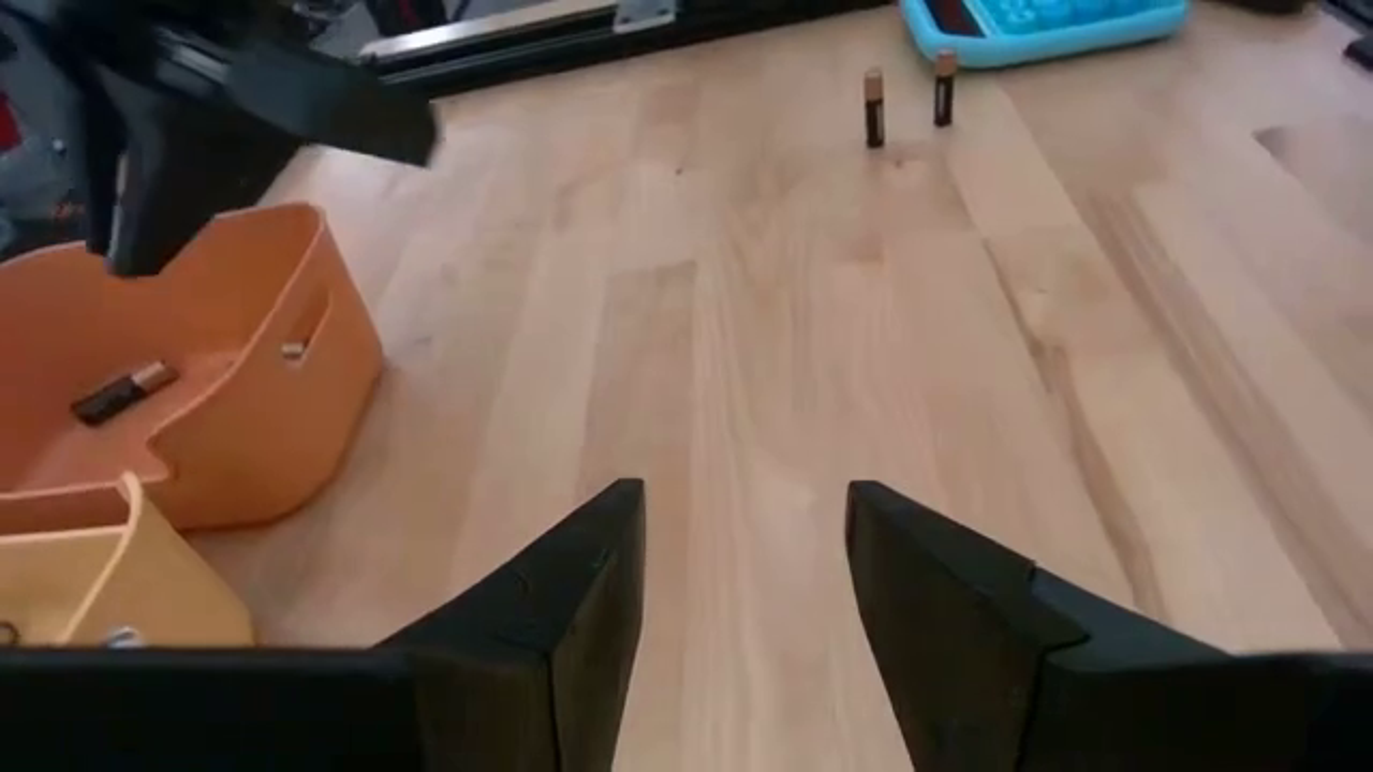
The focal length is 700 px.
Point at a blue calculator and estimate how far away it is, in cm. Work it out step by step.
Pixel: (998, 33)
Edges: (914, 34), (1168, 34)
Size in pixels = 1168 − 914 = 254 px
True size ≈ 14.6 cm
Distance from the camera = focal length × true size ÷ size in pixels = 700 × 14.6 ÷ 254 = 40.2 cm
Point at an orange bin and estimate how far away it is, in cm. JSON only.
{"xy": [211, 474], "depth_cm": 26.5}
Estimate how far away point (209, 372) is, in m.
0.383
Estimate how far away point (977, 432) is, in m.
0.260
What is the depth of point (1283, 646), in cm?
19.2
